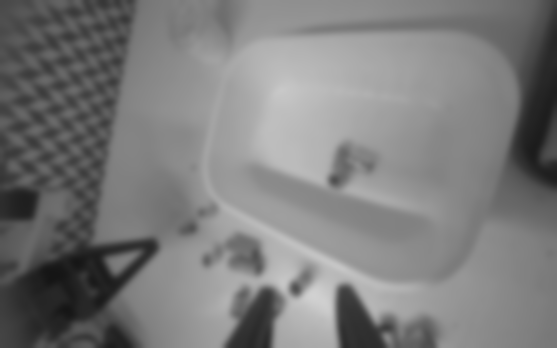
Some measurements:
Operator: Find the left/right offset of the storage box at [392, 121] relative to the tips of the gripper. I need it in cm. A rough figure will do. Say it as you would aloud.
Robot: ten centimetres right
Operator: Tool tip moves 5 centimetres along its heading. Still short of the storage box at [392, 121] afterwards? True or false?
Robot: true
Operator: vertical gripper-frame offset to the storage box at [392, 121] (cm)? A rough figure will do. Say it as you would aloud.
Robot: five centimetres up
